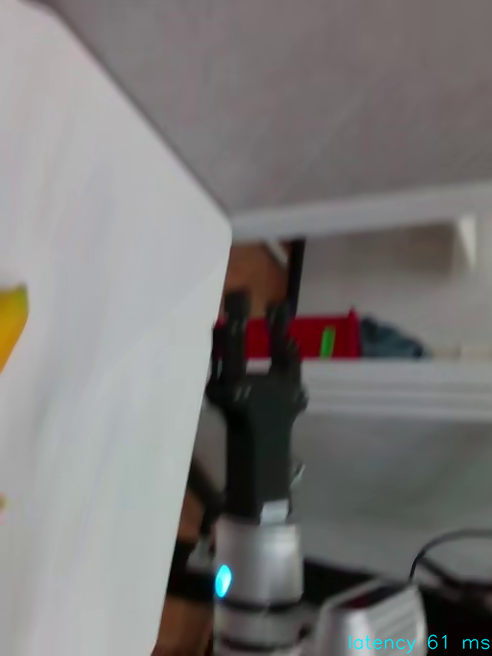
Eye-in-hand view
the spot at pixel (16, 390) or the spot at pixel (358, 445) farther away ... the spot at pixel (358, 445)
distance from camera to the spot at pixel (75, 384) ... 62 cm
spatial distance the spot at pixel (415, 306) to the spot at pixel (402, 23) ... 168 cm
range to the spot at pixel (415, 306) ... 217 cm
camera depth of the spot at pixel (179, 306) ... 78 cm
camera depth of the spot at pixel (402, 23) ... 57 cm
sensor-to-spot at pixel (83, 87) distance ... 65 cm
